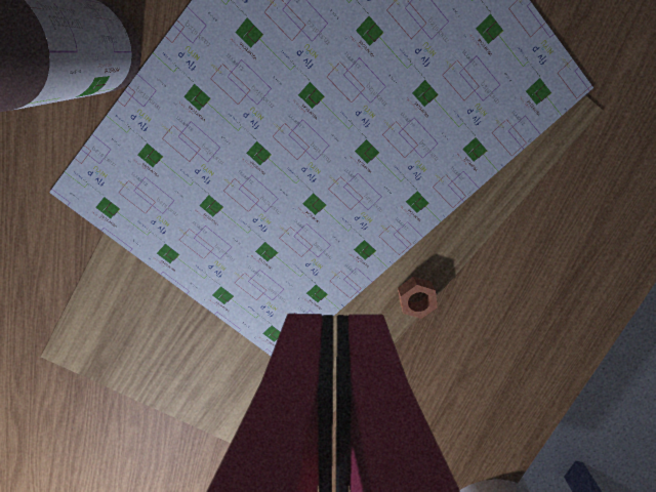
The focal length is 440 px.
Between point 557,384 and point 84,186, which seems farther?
point 557,384

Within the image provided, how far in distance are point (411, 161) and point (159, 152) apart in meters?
0.167

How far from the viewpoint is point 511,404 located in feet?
1.252

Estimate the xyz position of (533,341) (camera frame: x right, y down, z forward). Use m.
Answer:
(0.168, 0.078, 0.355)

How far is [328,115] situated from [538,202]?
15.9 centimetres

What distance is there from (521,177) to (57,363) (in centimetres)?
38.5

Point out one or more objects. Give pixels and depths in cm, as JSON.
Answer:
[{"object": "nut", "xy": [421, 304], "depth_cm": 33.1}, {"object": "bottle", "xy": [64, 50], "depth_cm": 18.4}]

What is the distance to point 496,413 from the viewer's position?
1.266 feet

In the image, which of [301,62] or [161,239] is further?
[161,239]

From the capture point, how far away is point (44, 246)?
0.315 meters

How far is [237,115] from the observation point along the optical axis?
0.913 ft

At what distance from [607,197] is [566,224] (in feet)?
0.105

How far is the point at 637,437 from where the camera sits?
161.0 centimetres

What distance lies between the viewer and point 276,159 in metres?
0.290

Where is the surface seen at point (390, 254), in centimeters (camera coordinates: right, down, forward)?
(4.6, 0.6, 32.0)

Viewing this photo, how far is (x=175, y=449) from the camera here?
15.67 inches

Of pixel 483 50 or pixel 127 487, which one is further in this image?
pixel 127 487

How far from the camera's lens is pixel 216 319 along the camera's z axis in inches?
13.41
